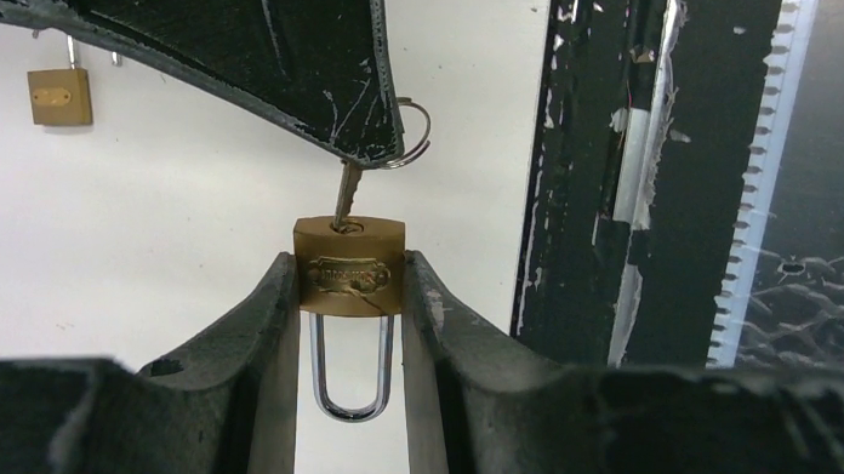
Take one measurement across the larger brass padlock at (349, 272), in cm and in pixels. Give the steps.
Physical size ~ 2.6 cm
Endpoints: (349, 221), (349, 317)
Size in pixels = 317 - 221 = 96 px
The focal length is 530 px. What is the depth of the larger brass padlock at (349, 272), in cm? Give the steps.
Depth = focal length * physical size / size in pixels = 530 * 2.6 / 96 = 14.4 cm
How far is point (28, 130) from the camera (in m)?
0.53
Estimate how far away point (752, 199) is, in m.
0.30
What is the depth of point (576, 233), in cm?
33.9
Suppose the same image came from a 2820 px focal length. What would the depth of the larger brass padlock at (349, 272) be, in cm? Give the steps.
Depth = focal length * physical size / size in pixels = 2820 * 2.6 / 96 = 76.4 cm
